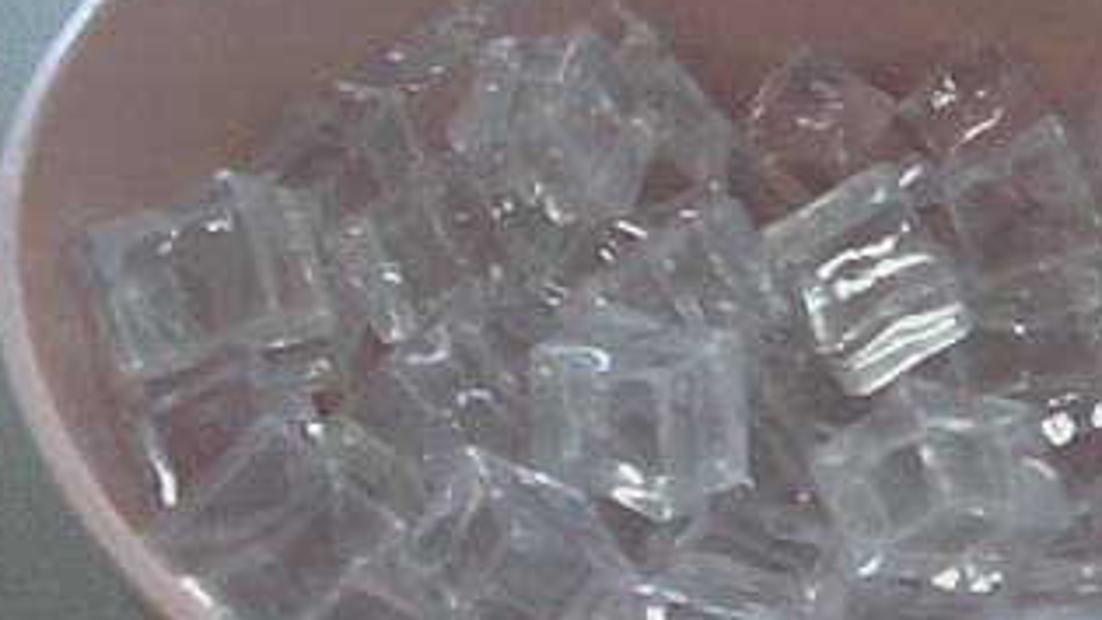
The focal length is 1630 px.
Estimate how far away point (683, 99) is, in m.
0.260
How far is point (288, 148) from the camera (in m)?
0.234
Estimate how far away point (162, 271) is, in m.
0.205
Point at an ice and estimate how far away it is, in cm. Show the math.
Position in the image: (872, 285)
Opposite edges: (807, 317), (933, 242)
Size in pixels = sqrt((933 - 807)**2 + (317 - 242)**2) = 147 px
True size ~ 2.2 cm
Depth = focal length * true size / size in pixels = 1630 * 2.2 / 147 = 24.4 cm
